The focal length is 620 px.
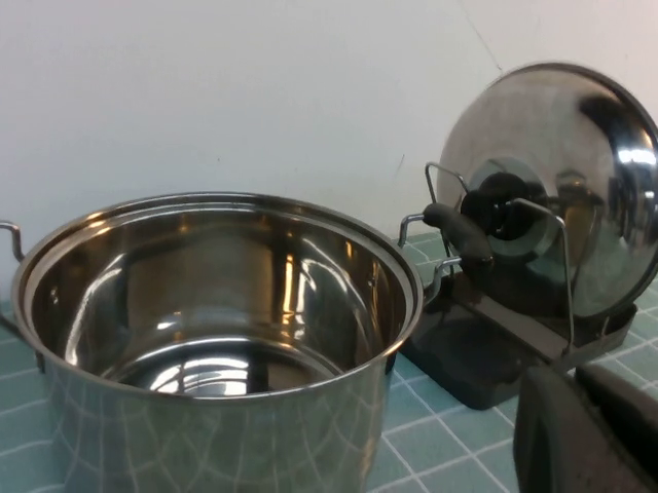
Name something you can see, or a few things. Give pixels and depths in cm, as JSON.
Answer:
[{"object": "rack", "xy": [463, 354], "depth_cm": 54.6}, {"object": "lid", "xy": [586, 135], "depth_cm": 48.0}]

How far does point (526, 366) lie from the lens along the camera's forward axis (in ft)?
1.79

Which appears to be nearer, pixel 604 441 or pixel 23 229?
pixel 604 441

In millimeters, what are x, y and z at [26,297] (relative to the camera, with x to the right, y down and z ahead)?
(-172, 25, 361)

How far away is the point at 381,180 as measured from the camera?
2.328 feet

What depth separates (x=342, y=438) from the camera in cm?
34.2

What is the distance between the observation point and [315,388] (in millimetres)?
303

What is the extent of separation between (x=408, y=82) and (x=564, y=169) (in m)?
0.23

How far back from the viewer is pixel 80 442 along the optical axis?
0.33 meters

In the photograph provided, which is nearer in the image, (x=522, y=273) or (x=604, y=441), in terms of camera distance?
(x=604, y=441)

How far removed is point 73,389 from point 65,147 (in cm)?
28.9

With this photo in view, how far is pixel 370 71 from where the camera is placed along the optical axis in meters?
0.63

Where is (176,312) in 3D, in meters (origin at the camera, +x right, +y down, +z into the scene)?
(-0.121, 0.047, 0.505)

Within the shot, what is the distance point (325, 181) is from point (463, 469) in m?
0.34

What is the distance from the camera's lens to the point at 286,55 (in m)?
0.58

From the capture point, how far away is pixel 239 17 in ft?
1.80

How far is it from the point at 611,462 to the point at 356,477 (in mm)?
319

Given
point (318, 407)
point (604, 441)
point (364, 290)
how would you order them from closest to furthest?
point (604, 441)
point (318, 407)
point (364, 290)
